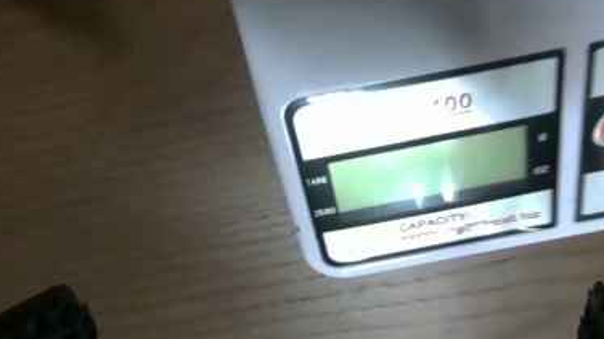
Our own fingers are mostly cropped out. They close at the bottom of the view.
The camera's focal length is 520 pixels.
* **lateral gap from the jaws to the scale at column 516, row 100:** Right by 4.5 cm
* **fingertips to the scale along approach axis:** 5.0 cm
